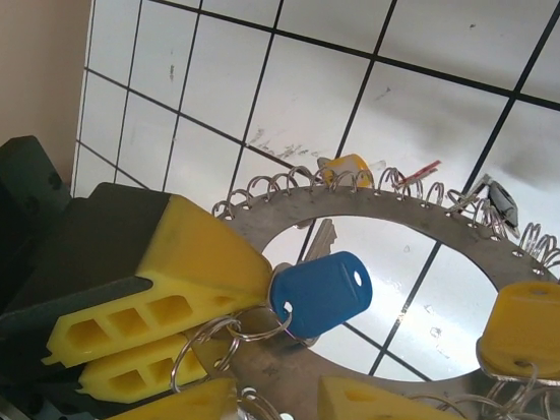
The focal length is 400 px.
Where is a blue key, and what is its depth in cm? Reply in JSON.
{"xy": [321, 293], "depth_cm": 12.5}
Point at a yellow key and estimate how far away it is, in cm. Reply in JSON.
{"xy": [533, 327], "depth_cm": 12.0}
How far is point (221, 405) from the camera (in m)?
0.074
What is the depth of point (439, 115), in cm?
27.0
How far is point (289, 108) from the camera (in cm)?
34.4
